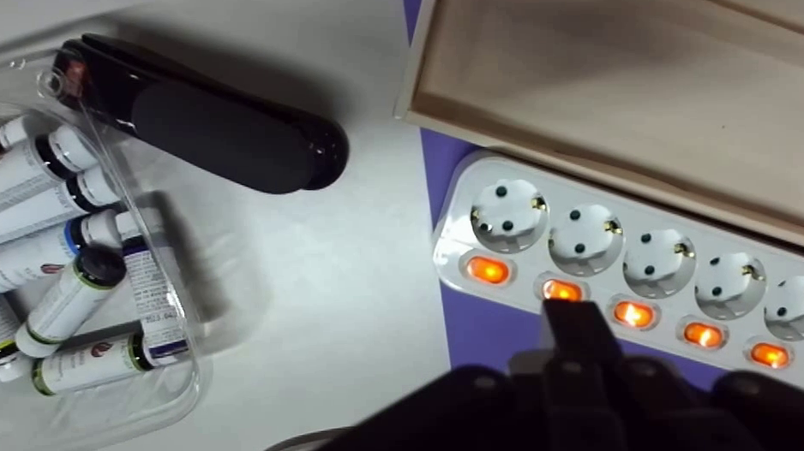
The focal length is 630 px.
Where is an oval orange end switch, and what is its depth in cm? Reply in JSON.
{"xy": [487, 270], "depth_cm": 32.8}
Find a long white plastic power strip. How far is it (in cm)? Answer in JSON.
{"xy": [685, 303], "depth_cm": 33.6}
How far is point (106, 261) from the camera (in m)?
0.324
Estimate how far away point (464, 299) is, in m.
0.373
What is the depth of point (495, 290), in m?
0.333
